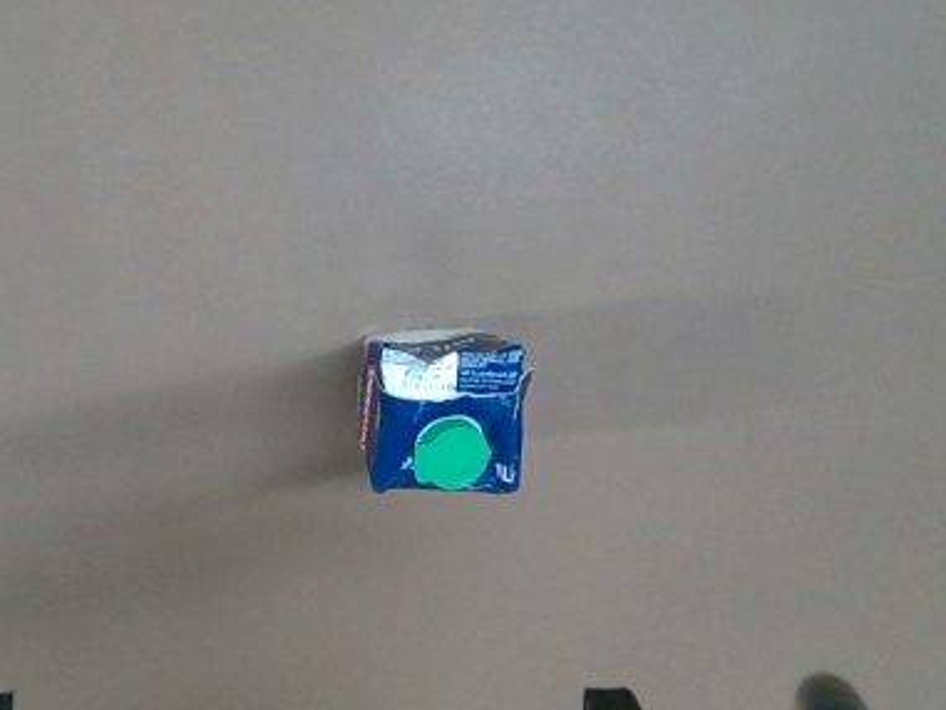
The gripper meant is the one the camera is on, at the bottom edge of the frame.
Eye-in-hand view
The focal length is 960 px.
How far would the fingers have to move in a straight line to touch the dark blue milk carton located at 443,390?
It measures 10.5 inches.
